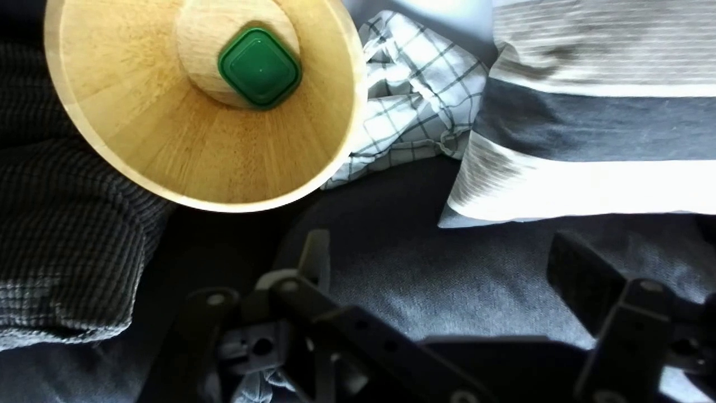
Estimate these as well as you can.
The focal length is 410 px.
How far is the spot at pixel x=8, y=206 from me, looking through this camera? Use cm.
53.3 cm
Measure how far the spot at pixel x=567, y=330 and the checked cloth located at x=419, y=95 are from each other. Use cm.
37.2 cm
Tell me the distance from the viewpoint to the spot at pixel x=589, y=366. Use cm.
7.6 cm
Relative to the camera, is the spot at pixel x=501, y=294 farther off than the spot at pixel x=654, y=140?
Yes
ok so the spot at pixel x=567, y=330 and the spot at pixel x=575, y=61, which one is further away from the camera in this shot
The spot at pixel x=567, y=330
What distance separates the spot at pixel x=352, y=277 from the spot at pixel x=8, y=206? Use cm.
45.7 cm
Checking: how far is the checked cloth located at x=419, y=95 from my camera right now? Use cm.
55.4 cm
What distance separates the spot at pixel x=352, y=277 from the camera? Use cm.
55.5 cm
